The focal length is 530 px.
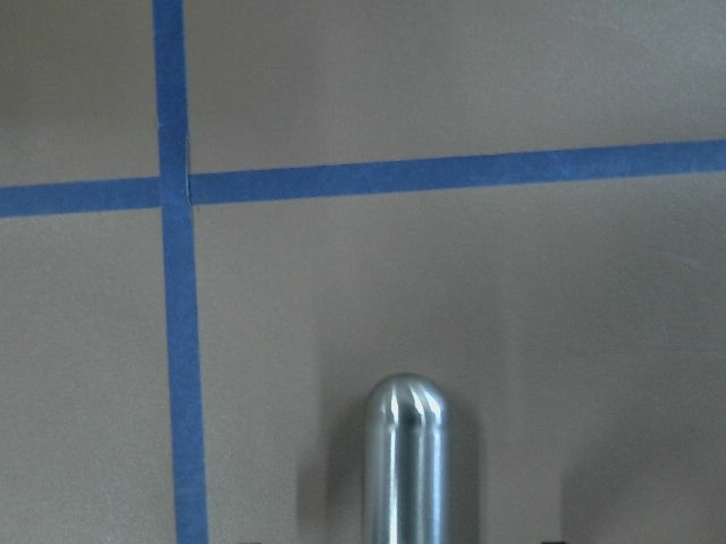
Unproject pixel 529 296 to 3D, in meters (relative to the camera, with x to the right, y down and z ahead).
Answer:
(0.050, 0.006, 0.160)

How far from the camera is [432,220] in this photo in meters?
0.16

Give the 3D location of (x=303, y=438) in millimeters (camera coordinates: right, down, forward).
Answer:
(-18, 50, 161)

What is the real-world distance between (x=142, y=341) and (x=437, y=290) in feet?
0.30

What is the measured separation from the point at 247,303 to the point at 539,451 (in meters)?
0.10

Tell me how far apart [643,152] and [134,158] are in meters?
0.16

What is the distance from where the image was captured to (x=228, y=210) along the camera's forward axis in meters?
0.16

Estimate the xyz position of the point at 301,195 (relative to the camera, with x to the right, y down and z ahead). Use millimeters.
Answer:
(-19, -25, 163)

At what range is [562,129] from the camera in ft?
0.53

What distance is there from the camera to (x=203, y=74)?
0.17 m

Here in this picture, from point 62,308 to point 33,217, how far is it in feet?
0.10

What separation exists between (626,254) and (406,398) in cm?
7.9

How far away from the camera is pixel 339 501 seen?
0.16 metres

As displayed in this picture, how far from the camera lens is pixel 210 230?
6.46 inches

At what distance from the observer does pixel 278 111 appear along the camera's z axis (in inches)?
6.47

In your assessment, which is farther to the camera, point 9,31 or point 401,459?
point 9,31

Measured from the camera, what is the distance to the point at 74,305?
16.5cm

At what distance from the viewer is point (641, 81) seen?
16.0 cm
